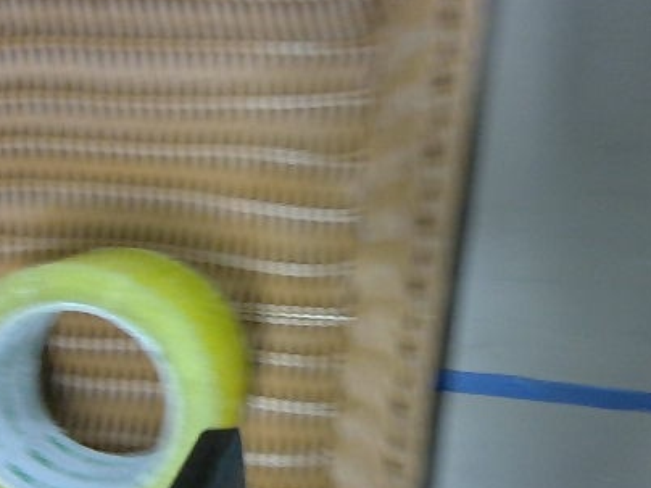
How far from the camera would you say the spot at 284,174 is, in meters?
Depth: 0.313m.
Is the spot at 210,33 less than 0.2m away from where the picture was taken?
nope
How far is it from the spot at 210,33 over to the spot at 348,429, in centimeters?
Close to 17.1cm.
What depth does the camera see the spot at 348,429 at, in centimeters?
Its depth is about 31.4cm.
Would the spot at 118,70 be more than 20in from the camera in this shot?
nope
